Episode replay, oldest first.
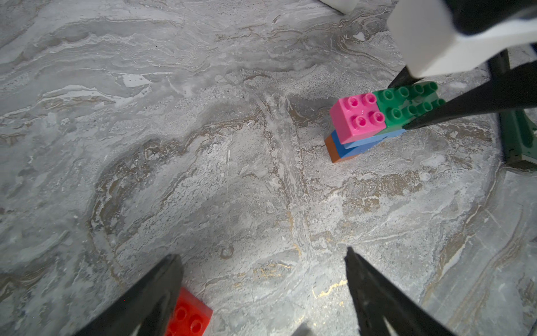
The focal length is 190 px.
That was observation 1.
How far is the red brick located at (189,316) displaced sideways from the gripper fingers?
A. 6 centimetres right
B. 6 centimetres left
B
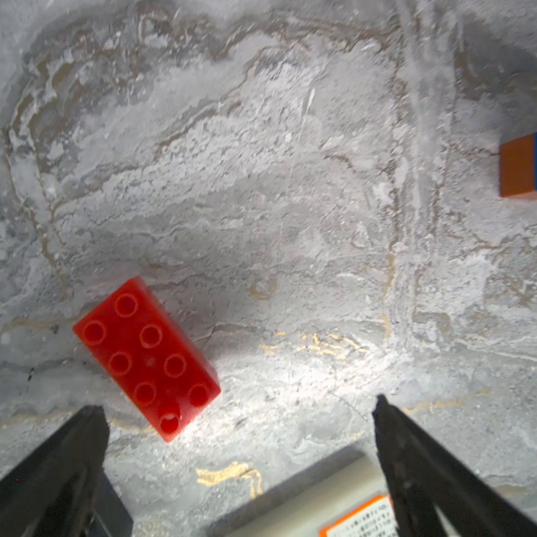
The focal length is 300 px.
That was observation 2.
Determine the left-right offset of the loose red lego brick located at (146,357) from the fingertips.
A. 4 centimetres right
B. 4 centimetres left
B
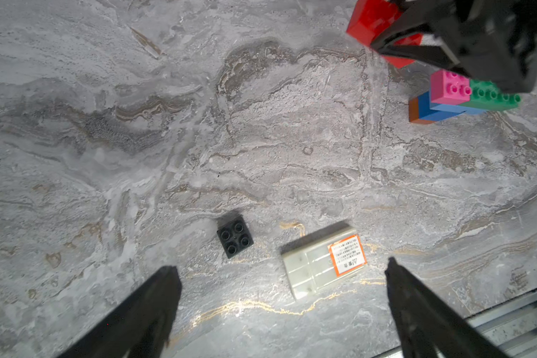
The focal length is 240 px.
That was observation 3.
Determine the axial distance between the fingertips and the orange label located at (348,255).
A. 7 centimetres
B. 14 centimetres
B
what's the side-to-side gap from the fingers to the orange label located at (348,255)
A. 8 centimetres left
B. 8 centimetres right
B
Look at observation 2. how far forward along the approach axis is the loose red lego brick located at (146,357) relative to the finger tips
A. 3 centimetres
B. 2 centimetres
A
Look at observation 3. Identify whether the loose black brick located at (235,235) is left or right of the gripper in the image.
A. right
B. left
B
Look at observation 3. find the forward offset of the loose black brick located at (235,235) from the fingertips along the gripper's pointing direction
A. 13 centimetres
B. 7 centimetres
A
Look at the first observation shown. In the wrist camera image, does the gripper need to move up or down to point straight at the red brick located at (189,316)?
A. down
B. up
A
